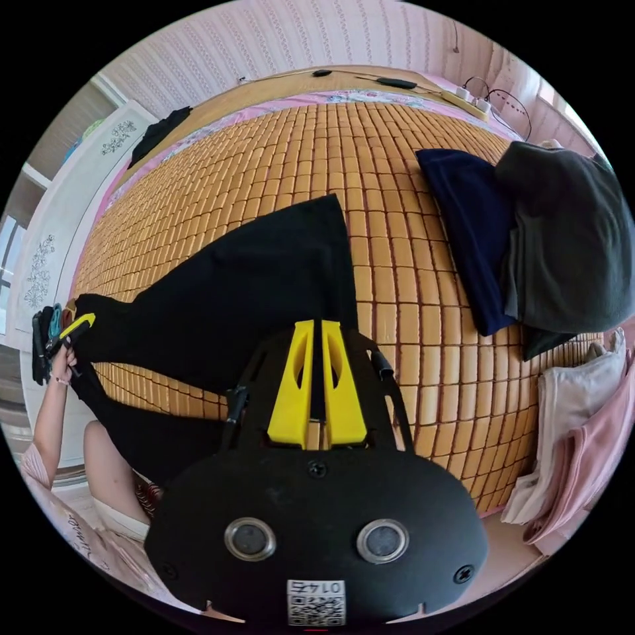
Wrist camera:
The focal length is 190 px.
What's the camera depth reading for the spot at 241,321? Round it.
19 cm.
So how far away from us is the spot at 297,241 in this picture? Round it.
19 cm.
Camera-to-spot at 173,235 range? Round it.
26 cm.
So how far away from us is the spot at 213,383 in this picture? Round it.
19 cm.
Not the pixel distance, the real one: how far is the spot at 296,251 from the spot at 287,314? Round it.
7 cm.
